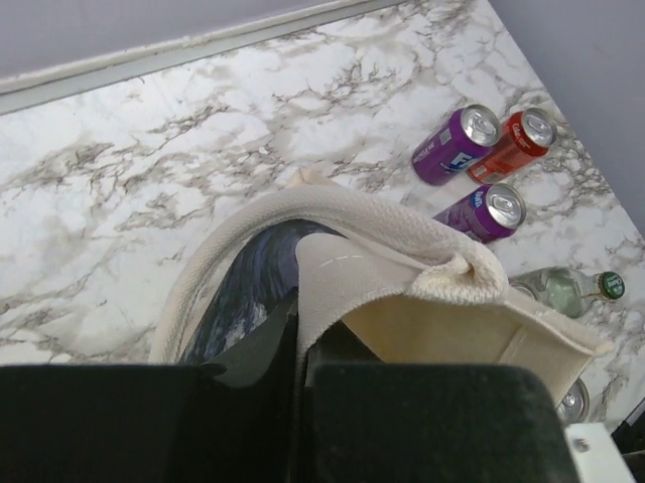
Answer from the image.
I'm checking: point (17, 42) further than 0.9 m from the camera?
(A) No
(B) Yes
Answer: (A) No
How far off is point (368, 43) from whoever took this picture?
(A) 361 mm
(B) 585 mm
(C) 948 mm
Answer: (B) 585 mm
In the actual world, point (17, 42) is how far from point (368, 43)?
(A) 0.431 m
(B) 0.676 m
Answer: (A) 0.431 m
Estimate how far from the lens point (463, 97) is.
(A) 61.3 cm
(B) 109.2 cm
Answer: (A) 61.3 cm
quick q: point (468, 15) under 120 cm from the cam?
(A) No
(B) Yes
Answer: (B) Yes
